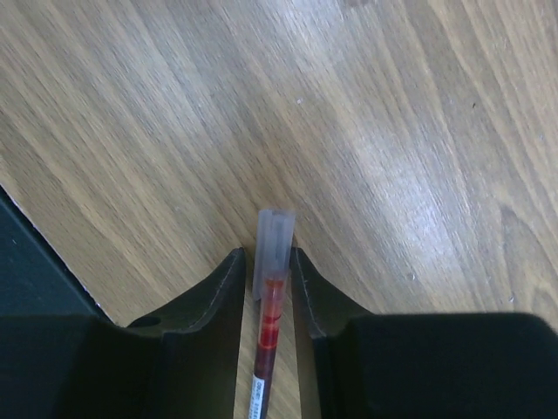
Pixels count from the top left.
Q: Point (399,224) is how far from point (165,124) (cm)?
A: It's about 10.6 centimeters.
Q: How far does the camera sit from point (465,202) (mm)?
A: Estimated at 142 millimeters.
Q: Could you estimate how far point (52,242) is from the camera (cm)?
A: It's 15.3 centimeters away.
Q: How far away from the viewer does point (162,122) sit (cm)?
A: I'd estimate 13.6 centimeters.
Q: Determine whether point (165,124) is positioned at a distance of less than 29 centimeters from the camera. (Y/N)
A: Y.
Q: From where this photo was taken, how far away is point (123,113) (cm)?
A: It's about 13.5 centimeters away.
